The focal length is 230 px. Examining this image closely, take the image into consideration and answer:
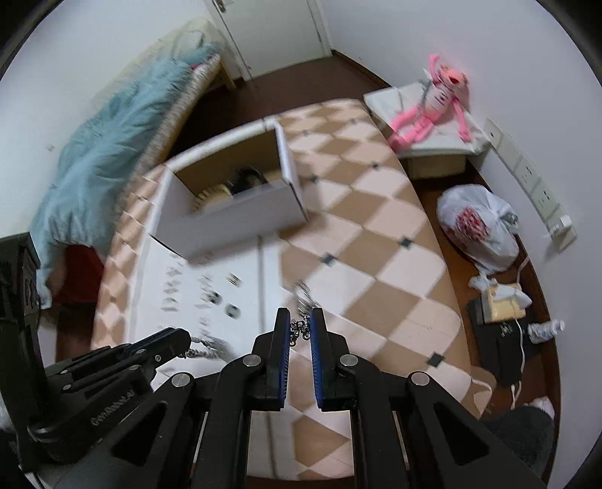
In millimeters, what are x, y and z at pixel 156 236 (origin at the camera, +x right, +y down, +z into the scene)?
(-171, -24, 241)

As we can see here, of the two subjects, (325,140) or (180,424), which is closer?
(180,424)

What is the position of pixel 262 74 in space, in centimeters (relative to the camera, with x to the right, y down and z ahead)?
(-37.4, -185.1, 182.1)

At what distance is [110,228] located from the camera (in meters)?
0.430

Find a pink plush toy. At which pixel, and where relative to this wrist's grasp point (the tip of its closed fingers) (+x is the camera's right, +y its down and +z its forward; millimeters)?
(432, 109), offset (456, -537, 451)

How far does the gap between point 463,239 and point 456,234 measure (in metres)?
0.031

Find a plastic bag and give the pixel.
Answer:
(475, 226)

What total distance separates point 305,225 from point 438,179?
0.735 metres

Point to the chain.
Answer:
[299,333]

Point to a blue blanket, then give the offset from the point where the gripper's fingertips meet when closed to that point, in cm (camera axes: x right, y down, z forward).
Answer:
[113, 151], offset (-53.6, -33.8, 32.7)

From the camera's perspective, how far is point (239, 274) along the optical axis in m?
0.264

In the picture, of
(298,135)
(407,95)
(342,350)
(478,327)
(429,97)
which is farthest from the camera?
(407,95)

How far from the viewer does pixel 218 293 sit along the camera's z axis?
26.0 centimetres

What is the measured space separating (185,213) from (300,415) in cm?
30.4

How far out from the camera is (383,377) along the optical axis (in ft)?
0.219

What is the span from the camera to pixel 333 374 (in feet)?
0.234

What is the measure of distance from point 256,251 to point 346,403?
22.5cm

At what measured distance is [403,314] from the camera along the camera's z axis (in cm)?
19.3

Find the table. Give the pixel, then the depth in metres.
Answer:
[376, 241], 0.234 metres

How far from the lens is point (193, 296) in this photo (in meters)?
0.268

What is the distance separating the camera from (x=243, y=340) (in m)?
0.225

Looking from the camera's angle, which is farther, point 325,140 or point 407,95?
point 407,95
